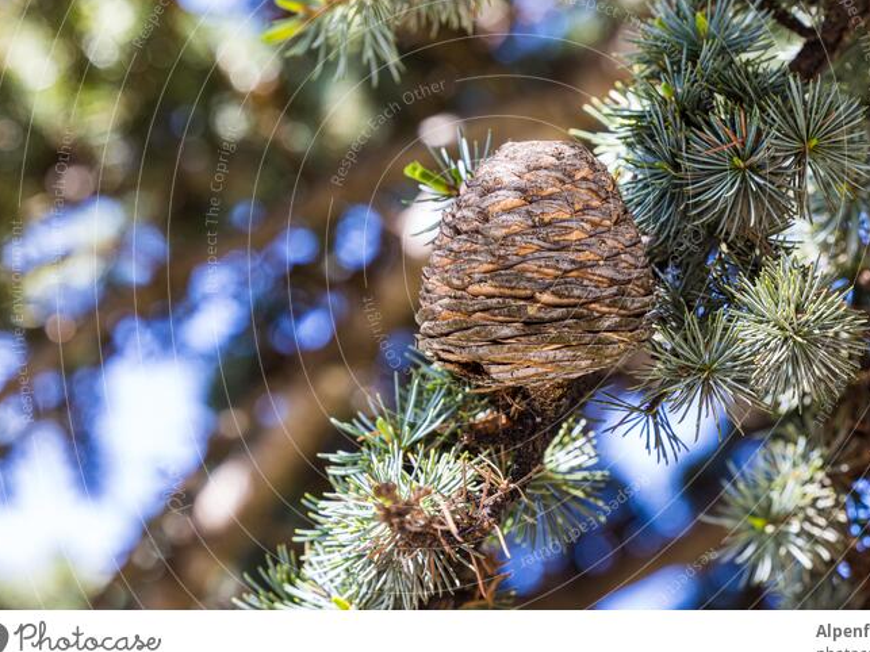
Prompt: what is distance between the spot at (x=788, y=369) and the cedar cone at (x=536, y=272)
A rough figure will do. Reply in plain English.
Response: The 3D distance between the spot at (x=788, y=369) and the cedar cone at (x=536, y=272) comes to 83 millimetres.

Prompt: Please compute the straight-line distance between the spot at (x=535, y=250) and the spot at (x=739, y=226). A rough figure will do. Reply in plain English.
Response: The distance from the spot at (x=535, y=250) to the spot at (x=739, y=226) is 77 millimetres.

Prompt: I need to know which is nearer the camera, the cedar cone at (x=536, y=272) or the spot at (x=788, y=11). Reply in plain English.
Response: Weighing the cedar cone at (x=536, y=272) against the spot at (x=788, y=11) for camera distance, the nearer is the cedar cone at (x=536, y=272).

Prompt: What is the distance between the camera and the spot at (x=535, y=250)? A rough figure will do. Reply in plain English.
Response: Looking through the camera, the spot at (x=535, y=250) is about 397 millimetres away.

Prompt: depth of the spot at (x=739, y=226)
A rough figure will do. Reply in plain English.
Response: The spot at (x=739, y=226) appears at a camera distance of 438 millimetres.

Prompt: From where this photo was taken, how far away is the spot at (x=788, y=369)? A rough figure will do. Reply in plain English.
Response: The camera sees the spot at (x=788, y=369) at a depth of 418 millimetres.

